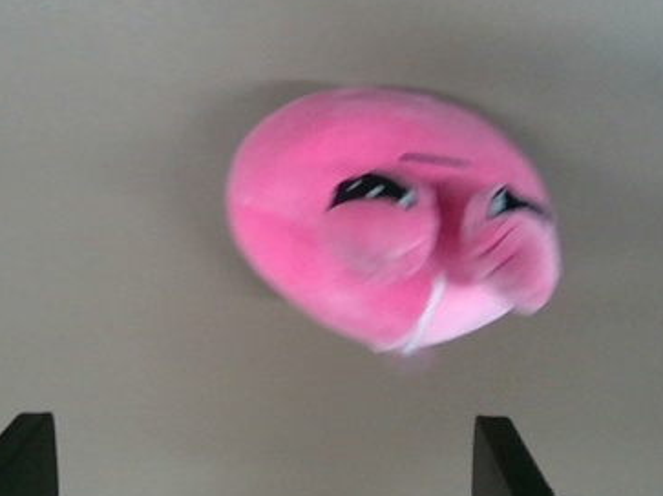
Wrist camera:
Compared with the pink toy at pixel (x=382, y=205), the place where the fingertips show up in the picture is lower.
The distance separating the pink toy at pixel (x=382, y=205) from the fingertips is 158 millimeters.
